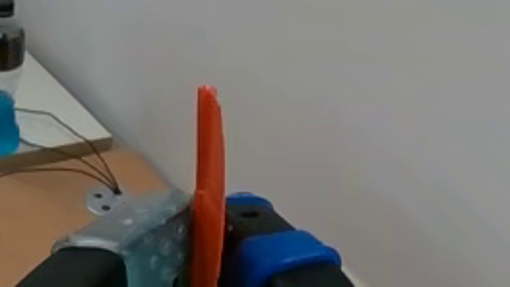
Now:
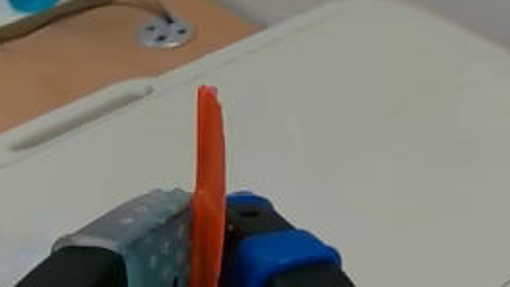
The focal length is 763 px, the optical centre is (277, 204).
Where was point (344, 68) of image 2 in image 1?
out of view
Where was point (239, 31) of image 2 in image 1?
hidden
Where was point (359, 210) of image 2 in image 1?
out of view
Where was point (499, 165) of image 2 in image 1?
out of view
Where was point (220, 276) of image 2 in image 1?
on the gripper
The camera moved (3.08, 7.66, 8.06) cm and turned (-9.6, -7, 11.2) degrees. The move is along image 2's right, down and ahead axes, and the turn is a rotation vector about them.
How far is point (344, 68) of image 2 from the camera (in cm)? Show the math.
Same point in image 1: out of view, so can't triangulate
Estimated depth ≈ 54.2 cm
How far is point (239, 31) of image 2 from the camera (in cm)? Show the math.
Same point in image 1: hidden, so can't triangulate
Estimated depth ≈ 100.6 cm
